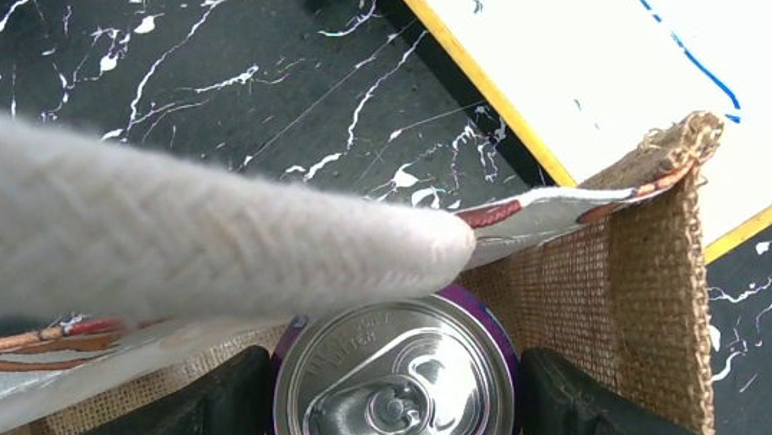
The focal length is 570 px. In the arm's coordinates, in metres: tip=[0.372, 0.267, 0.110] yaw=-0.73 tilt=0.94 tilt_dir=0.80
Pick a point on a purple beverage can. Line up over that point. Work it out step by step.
Purple beverage can: at (395, 411)
Spot straight below the gripper: (399, 357)
Offset right in the image ≈ -0.001 m
Offset up in the image ≈ -0.011 m
Image right, in the arm's axes = (cos(yaw), sin(yaw)) = (cos(-0.73), sin(-0.73)) = (0.745, -0.667)
Image up, in the arm's axes = (-sin(yaw), cos(yaw)) = (0.667, 0.745)
Move = offset right × image right + offset up × image up = -0.001 × (0.745, -0.667) + (-0.011) × (0.667, 0.745) = (-0.008, -0.008) m
Goal = tip + move = (0.372, 0.267) + (-0.008, -0.008) = (0.364, 0.259) m
Distance to move = √((-0.008)² + (-0.008)²) = 0.011 m
Lined up already (within 0.02 m)? 0.011 < 0.02, so yes
